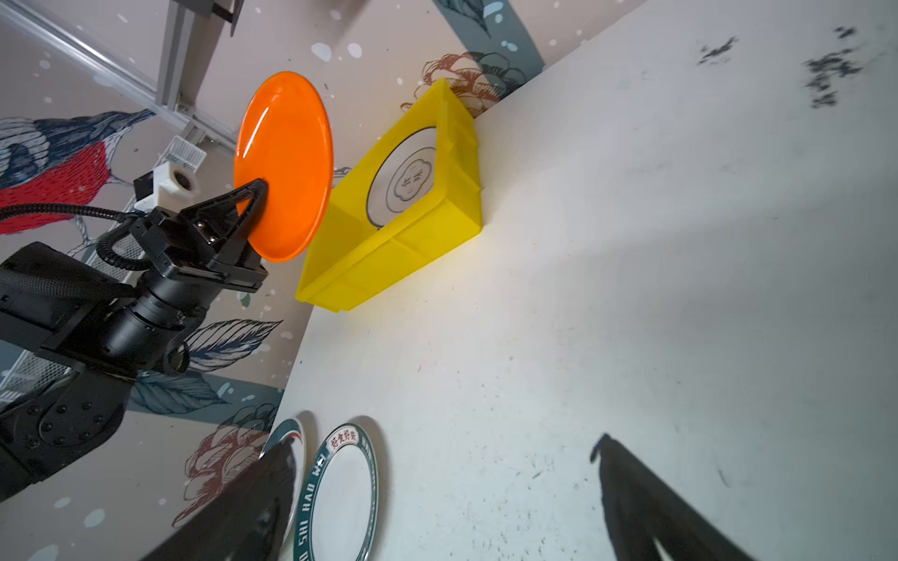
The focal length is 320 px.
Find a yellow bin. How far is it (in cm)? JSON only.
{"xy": [360, 255], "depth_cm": 44.8}
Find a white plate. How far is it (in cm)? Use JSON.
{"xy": [403, 180], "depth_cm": 52.3}
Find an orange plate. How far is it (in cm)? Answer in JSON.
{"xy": [285, 147], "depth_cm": 28.6}
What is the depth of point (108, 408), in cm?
26.5
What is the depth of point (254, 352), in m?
0.712
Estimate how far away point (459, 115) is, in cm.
47.3
